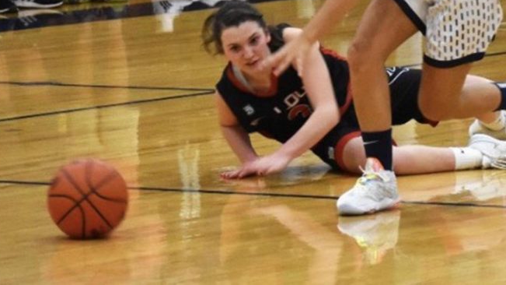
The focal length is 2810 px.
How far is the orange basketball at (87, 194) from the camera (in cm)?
877.1
